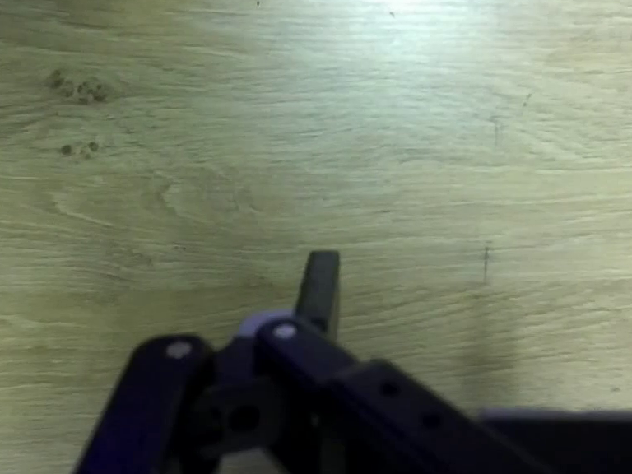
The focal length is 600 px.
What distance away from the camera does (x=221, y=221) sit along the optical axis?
29.2cm

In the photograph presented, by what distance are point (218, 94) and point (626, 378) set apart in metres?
0.252

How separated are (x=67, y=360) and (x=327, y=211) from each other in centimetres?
14.4

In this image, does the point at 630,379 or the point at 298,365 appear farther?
the point at 630,379

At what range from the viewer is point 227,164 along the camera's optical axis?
28.7cm

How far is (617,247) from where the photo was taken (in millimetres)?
293

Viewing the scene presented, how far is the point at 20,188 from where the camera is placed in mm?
290

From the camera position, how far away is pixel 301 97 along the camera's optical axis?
28.0cm

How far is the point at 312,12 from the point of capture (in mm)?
273

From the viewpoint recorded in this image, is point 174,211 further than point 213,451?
Yes

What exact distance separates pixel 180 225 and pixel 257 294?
0.162 feet

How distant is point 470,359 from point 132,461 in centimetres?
24.4

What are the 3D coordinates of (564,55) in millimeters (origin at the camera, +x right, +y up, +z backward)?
(118, 86, -275)

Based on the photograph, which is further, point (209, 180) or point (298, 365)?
point (209, 180)

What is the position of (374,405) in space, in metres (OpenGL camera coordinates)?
(0.009, -0.025, -0.088)

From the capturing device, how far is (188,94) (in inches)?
11.04

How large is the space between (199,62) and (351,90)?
0.229 ft

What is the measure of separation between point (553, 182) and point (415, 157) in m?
0.070

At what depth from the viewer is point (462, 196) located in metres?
0.289

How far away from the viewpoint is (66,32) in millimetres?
276

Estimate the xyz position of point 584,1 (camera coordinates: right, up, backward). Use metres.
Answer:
(0.126, 0.111, -0.270)
